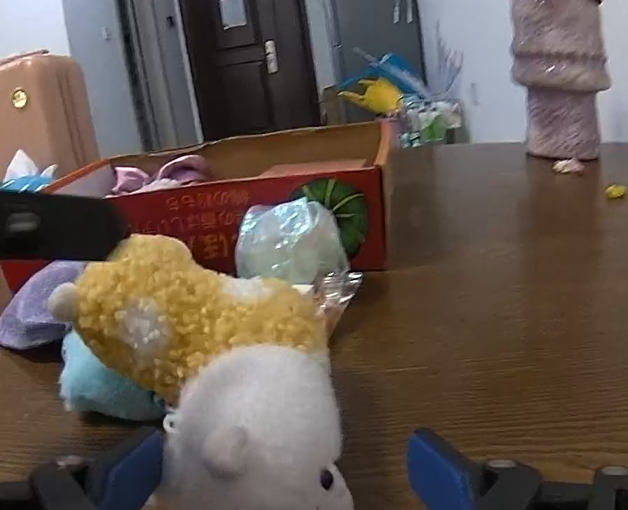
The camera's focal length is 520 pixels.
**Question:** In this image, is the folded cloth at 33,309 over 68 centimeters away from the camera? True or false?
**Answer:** False.

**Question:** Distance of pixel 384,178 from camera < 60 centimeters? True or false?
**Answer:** True.

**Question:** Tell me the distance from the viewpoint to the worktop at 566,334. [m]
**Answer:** 0.247 meters.

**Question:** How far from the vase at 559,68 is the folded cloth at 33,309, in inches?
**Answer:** 24.0 inches.

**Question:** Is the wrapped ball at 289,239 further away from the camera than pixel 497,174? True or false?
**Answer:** False.

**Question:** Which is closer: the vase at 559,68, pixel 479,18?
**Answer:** The vase at 559,68.

